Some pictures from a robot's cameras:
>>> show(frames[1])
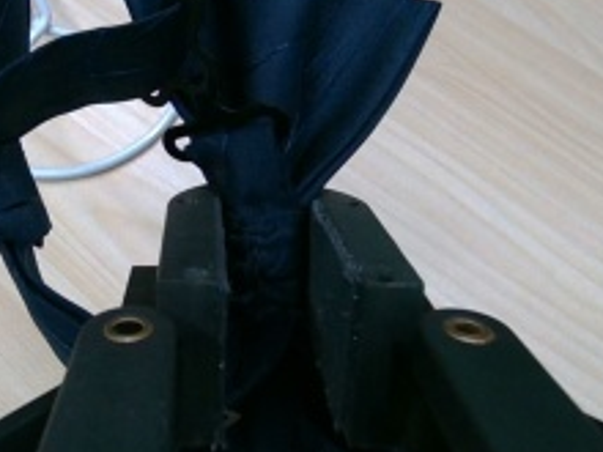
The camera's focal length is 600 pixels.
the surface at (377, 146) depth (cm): 30.3
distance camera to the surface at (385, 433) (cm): 8.4
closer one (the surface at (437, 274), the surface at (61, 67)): surface at (61, 67)
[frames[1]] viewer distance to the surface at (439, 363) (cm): 7.0
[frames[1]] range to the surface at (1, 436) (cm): 6.2
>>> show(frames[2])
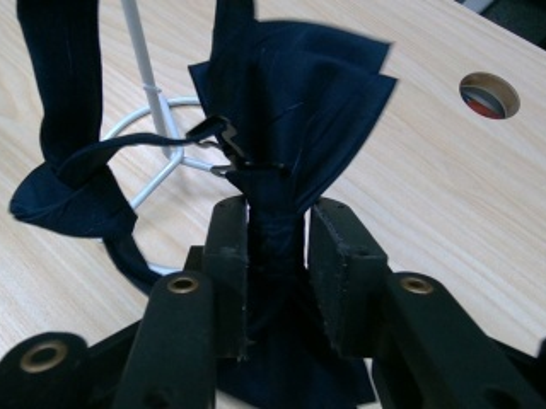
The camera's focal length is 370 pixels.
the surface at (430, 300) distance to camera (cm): 7.0
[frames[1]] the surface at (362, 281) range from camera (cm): 7.8
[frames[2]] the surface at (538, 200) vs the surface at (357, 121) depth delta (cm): 18.5
